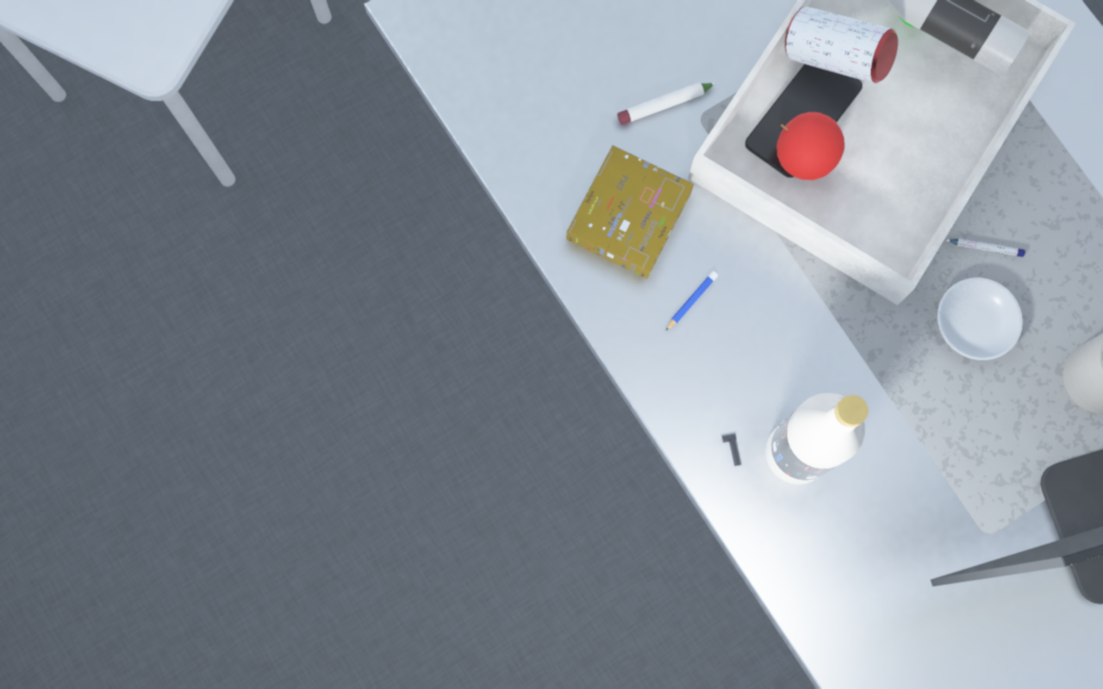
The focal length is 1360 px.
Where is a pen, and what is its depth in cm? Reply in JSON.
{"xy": [987, 246], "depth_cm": 166.2}
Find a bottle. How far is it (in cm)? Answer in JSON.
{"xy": [817, 437], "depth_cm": 140.0}
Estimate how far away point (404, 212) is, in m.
2.597
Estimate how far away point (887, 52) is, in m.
1.611
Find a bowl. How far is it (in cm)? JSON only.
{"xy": [980, 319], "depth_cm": 164.8}
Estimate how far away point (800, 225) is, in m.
1.610
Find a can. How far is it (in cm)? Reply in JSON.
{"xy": [841, 44], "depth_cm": 161.2}
